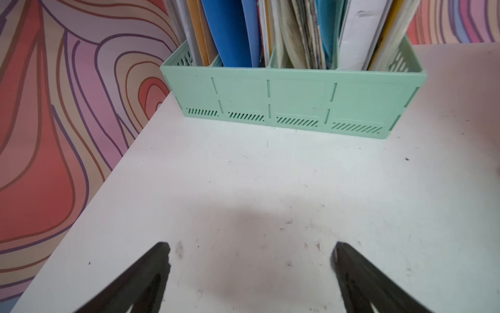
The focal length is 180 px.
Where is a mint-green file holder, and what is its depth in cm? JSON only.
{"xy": [292, 94], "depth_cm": 22.5}
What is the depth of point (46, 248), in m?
0.227
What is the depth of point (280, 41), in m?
0.240
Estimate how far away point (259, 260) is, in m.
0.177
